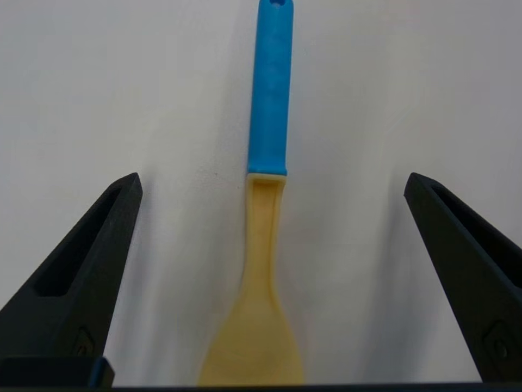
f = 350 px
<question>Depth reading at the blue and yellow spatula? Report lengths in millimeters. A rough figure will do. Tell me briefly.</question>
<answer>The distance from the camera to the blue and yellow spatula is 132 millimetres.</answer>
